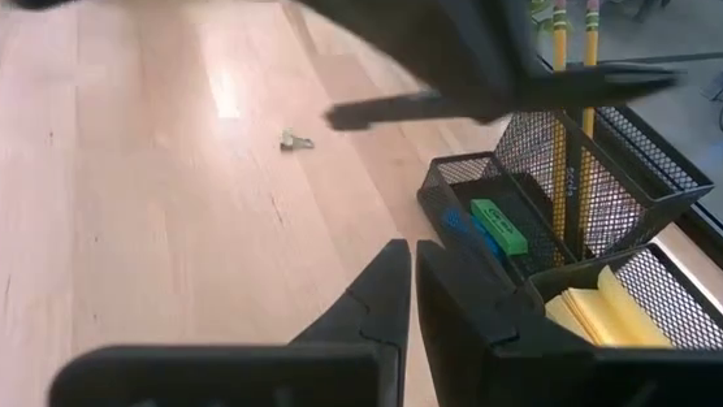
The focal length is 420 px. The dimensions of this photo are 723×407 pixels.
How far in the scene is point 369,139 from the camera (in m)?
0.342

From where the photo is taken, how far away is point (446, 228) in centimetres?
28.7

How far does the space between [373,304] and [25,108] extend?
0.331m

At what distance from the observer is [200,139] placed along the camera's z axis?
1.003ft

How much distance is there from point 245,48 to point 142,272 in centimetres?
24.0

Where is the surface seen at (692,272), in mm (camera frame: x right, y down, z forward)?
(254, 53, 314)

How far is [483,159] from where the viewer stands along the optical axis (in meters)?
0.318

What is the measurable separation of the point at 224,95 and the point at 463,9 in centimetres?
27.9

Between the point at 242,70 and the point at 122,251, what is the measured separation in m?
0.194

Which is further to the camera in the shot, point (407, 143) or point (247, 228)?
point (407, 143)

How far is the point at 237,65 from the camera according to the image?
37.2 cm

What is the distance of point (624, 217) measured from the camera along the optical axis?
243 millimetres

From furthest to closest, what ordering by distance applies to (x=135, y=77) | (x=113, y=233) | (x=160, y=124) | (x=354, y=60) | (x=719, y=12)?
(x=719, y=12)
(x=354, y=60)
(x=135, y=77)
(x=160, y=124)
(x=113, y=233)

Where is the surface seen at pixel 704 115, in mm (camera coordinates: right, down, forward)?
(1962, -506, 2319)

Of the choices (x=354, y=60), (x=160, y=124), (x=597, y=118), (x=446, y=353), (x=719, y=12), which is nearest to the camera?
(x=446, y=353)

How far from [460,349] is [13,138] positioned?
12.60 inches

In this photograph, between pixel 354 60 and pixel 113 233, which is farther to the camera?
pixel 354 60

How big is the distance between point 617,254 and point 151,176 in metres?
0.289

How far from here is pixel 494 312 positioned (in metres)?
0.068

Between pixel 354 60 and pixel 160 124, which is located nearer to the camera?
pixel 160 124

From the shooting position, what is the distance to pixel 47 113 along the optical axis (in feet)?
0.963

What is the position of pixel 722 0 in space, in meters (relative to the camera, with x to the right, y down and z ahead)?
(3.072, -1.725, 3.420)

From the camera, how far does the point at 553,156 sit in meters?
0.283
